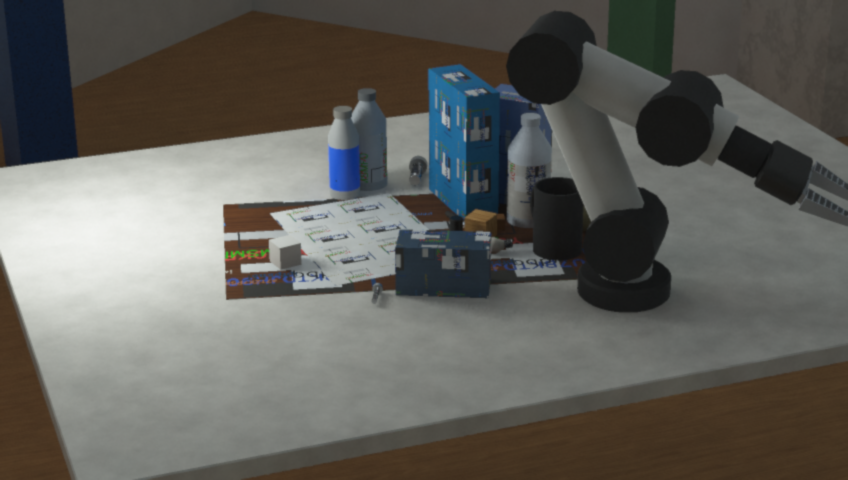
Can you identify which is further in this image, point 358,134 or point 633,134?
point 633,134

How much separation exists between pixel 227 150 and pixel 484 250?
0.75m

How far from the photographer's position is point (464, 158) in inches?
105.01

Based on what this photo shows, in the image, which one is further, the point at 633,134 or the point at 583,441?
the point at 583,441

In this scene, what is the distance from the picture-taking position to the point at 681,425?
3611 mm

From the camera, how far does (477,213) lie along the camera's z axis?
2.65m

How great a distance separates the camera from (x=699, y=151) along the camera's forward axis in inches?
89.93

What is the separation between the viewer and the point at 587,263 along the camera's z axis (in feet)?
8.14

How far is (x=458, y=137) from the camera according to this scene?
267.6cm

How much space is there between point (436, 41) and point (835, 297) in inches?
149.17

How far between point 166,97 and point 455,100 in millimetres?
3053

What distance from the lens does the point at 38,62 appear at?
14.658ft

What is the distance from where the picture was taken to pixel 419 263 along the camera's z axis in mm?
2441

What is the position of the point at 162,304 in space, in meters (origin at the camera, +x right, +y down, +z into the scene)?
(-0.379, 0.094, 2.444)

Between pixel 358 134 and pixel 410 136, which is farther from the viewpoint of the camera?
pixel 410 136

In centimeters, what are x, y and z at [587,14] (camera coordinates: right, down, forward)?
(56.0, -77.2, 577.6)

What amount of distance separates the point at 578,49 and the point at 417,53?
371.0cm
